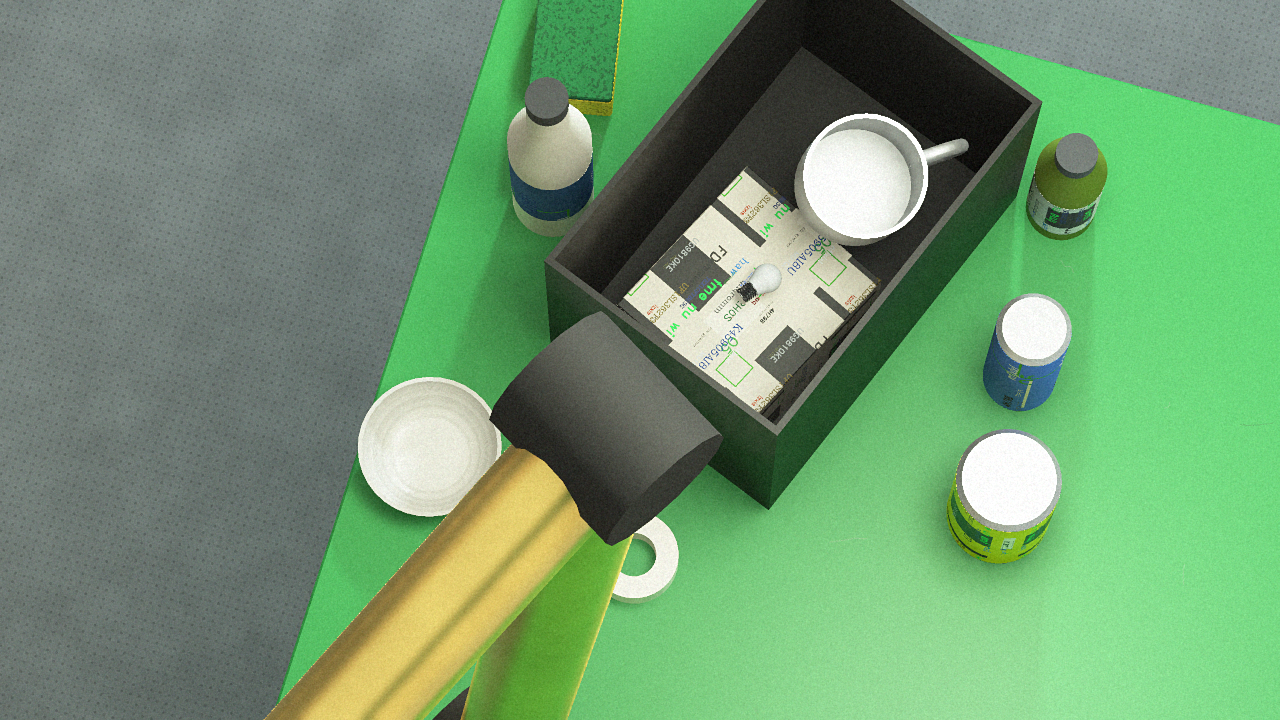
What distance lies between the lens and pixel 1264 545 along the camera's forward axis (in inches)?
124.76

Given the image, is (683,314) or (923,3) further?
(923,3)

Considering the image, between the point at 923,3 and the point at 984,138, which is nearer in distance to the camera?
the point at 984,138

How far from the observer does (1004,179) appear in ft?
10.225

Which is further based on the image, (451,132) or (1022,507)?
(451,132)

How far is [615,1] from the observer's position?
3236mm

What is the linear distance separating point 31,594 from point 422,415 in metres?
0.852

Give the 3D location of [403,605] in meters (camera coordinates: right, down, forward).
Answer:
(-0.127, 0.132, 2.359)

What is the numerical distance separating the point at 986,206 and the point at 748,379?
0.210 m

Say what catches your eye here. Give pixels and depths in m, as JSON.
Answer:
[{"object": "bottle", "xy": [1066, 187], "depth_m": 3.130}]

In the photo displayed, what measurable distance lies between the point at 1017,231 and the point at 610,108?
0.312m

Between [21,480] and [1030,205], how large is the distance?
114.9 centimetres

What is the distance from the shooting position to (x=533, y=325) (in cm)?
321.2

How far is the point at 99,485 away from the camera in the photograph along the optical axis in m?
3.957

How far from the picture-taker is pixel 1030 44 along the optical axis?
160.04 inches

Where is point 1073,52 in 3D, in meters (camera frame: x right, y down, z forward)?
(0.400, -0.284, 4.063)

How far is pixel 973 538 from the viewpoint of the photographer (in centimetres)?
311.4

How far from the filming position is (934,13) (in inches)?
160.35
